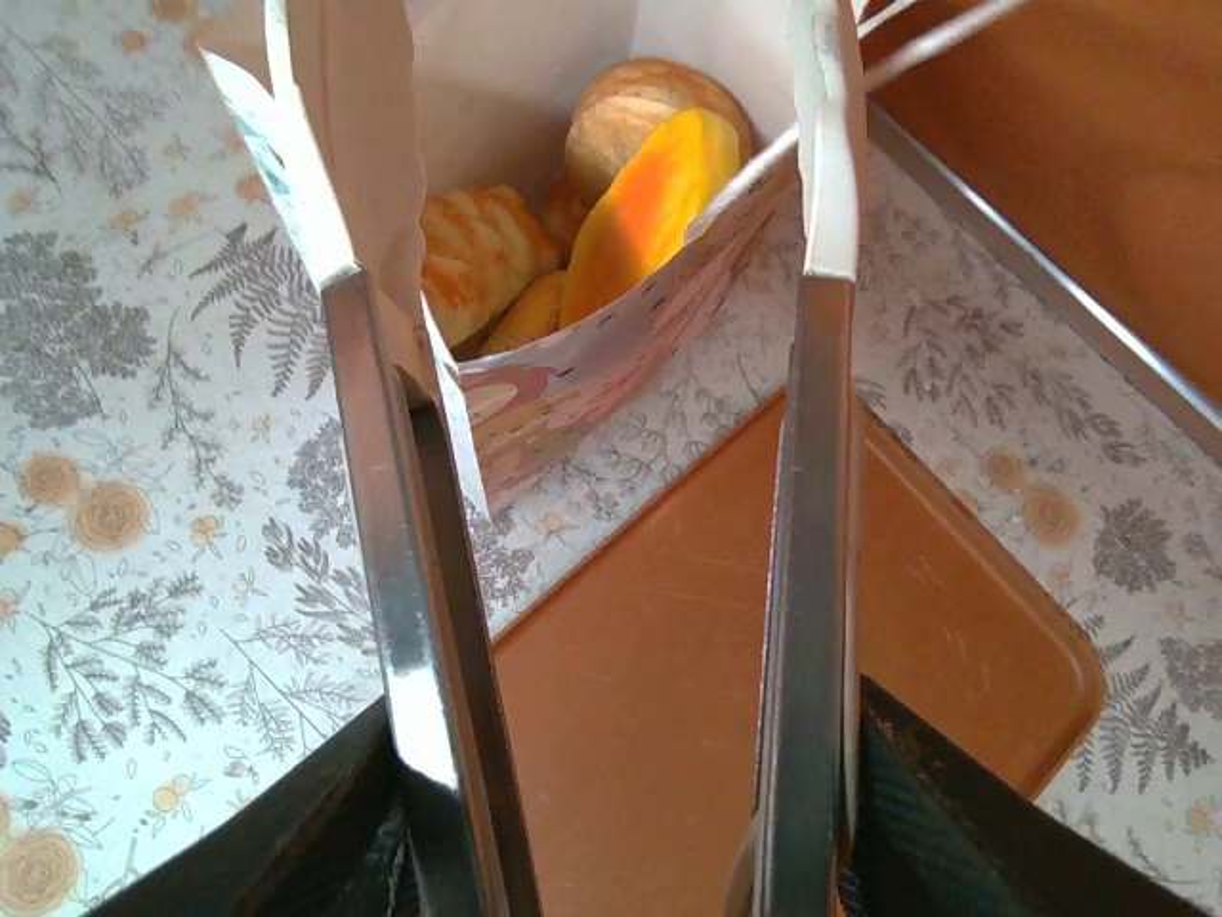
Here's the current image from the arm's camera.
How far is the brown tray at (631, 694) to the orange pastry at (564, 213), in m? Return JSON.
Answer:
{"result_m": 0.261}
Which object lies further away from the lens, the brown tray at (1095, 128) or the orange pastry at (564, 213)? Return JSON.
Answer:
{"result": "brown tray"}
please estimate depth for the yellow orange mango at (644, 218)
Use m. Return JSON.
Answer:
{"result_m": 0.302}
